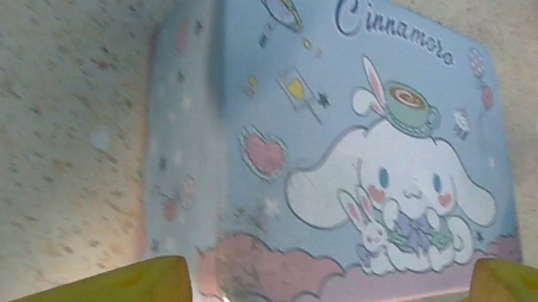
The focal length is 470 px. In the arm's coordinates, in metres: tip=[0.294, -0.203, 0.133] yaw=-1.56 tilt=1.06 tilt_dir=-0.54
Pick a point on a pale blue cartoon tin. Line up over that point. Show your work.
Pale blue cartoon tin: at (329, 173)
Spot straight below the gripper: (205, 283)
Gap right in the image: about 0.043 m
Gap up in the image: about 0.038 m
Image right, in the arm's axes = (cos(yaw), sin(yaw)) = (cos(-1.56), sin(-1.56)) = (0.011, -1.000)
Image up, in the arm's axes = (-sin(yaw), cos(yaw)) = (1.000, 0.011)
Move = gap right * image right + gap up * image up = 0.043 * (0.011, -1.000) + 0.038 * (1.000, 0.011) = (0.038, -0.043) m
New position = tip + move = (0.294, -0.203) + (0.038, -0.043) = (0.332, -0.246) m
Distance to move = sqrt(0.038^2 + (-0.043)^2) = 0.057 m
Already lined up (within 0.02 m)? 0.057 >= 0.02, so no
